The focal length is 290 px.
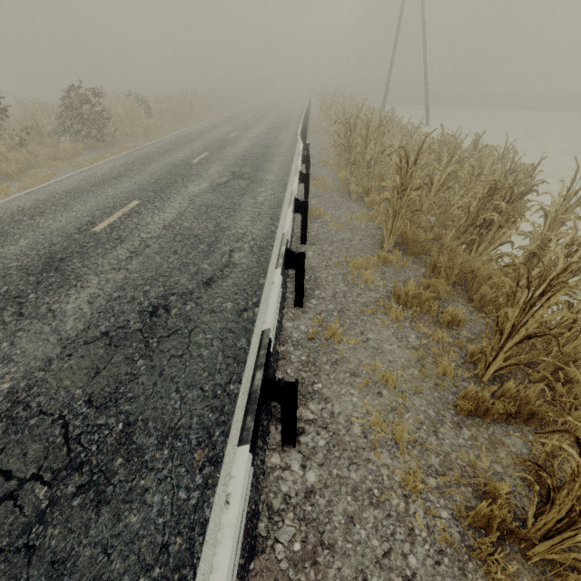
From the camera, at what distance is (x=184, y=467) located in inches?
92.9

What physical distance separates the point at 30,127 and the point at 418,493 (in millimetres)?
15347

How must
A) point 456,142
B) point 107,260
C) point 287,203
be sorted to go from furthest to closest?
point 287,203
point 456,142
point 107,260

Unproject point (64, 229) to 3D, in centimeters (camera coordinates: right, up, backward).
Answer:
(-450, 122, -579)

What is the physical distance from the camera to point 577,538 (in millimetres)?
1693

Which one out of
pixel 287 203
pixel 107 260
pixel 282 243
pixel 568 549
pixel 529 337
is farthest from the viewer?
pixel 287 203

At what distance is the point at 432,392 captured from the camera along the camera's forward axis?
317 centimetres

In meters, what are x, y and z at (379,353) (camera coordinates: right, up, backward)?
(1.11, -0.78, -3.61)

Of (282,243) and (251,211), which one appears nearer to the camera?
(282,243)

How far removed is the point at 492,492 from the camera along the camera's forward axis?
7.57 feet

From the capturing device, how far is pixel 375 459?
8.53ft

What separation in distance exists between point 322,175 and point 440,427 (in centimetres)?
919

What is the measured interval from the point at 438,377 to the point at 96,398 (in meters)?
3.61

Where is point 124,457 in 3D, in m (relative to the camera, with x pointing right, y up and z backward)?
(-1.36, -1.38, -2.39)

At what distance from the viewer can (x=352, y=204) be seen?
26.0ft

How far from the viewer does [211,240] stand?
5578 millimetres

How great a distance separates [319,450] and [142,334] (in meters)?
2.41

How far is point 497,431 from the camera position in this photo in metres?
2.82

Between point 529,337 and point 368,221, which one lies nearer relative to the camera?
point 529,337

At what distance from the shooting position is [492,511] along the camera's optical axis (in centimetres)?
208

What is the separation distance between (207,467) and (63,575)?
990 millimetres

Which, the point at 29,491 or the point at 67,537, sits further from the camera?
the point at 29,491
